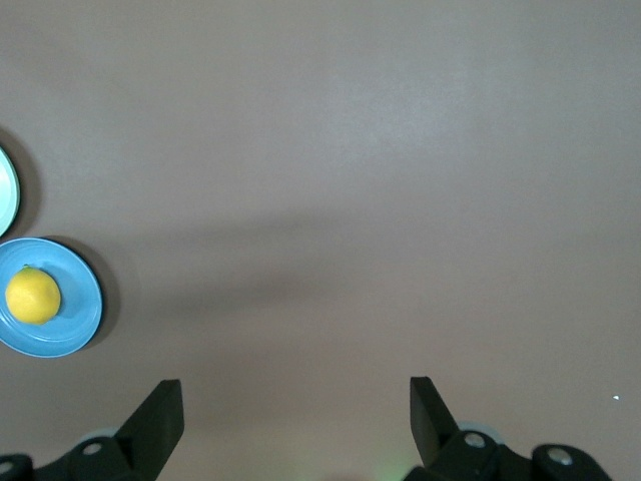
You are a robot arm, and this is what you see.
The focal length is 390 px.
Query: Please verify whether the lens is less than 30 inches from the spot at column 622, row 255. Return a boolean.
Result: True
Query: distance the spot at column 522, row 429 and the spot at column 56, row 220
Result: 33.0 inches.
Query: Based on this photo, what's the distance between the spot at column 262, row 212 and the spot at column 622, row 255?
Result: 21.8 inches.
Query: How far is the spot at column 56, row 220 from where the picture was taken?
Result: 23.8 inches.
